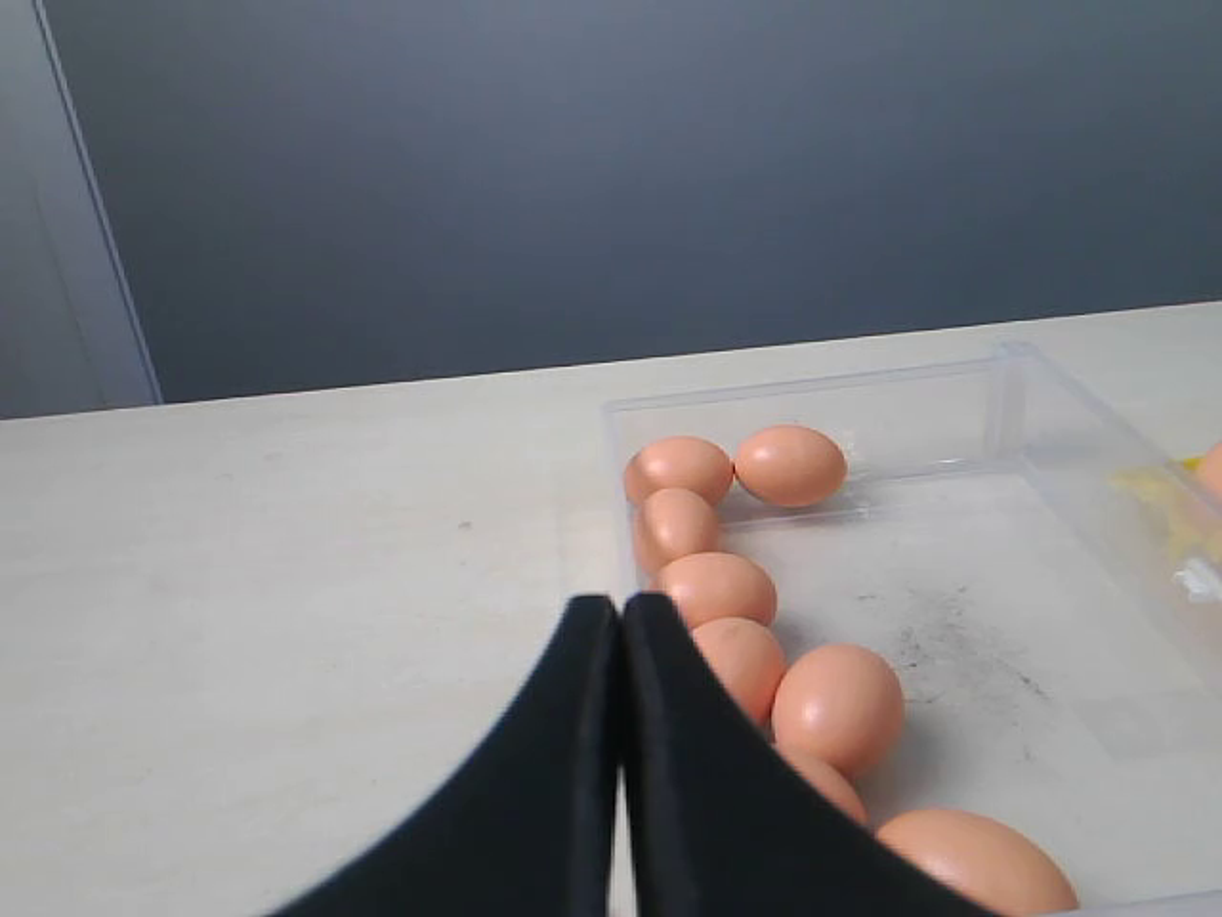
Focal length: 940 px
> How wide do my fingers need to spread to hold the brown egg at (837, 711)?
4.3 centimetres.
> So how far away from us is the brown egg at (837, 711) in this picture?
32.3 centimetres.
